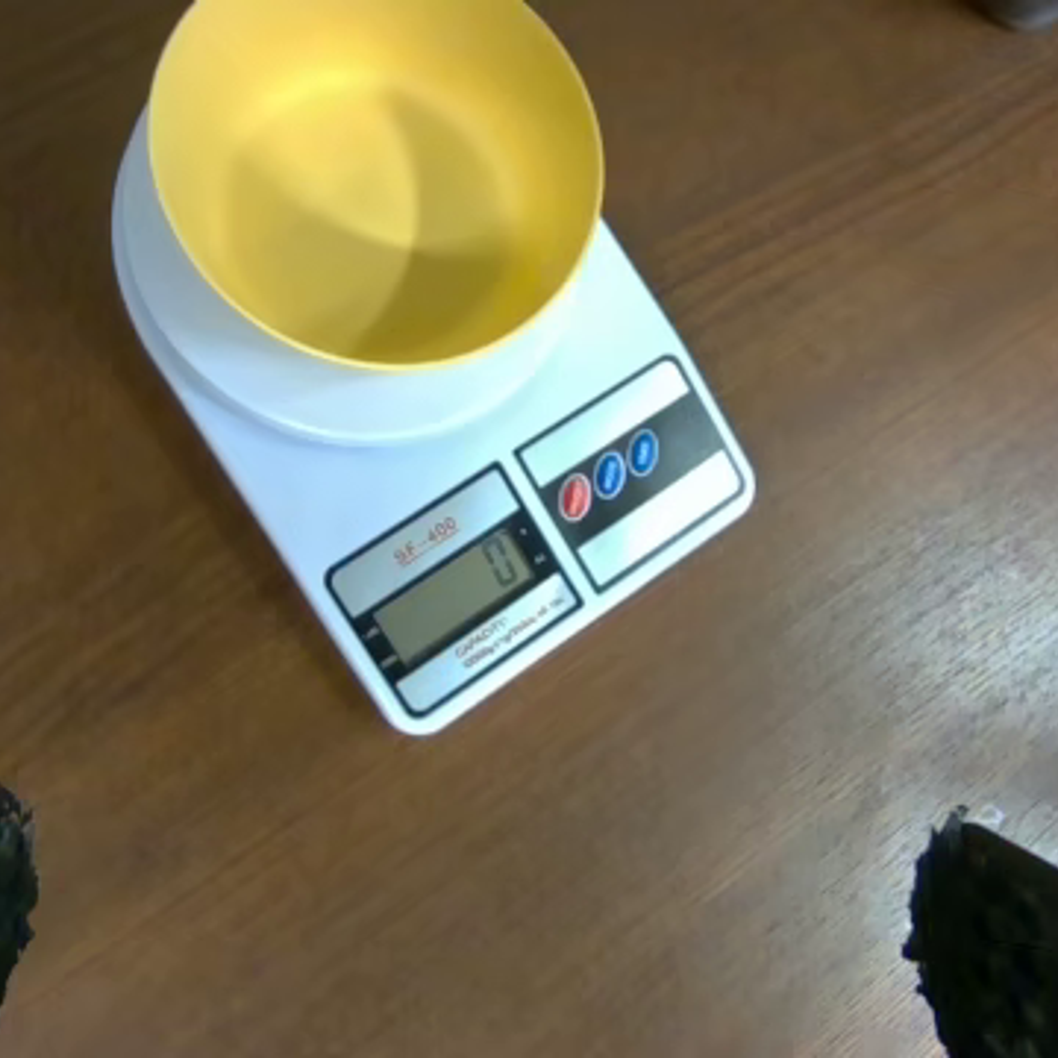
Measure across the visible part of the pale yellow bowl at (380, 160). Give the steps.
Real size ≈ 11.8 cm
Opposite edges: (157, 185), (601, 185)
Size in pixels = 601 − 157 = 444 px
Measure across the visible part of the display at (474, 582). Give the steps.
Real size ≈ 5.1 cm
Opposite edges: (391, 639), (522, 550)
Size in pixels = √((522 − 391)² + (639 − 550)²) = 158 px
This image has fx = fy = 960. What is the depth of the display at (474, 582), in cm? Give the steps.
Distance = focal length × real size ÷ size in pixels = 960 × 5.1 ÷ 158 = 31.0 cm
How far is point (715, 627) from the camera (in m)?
0.345
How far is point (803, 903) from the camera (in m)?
0.340
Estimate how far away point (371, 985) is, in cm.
30.5
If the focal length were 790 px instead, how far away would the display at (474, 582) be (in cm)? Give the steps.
Distance = focal length × real size ÷ size in pixels = 790 × 5.1 ÷ 158 = 25.5 cm
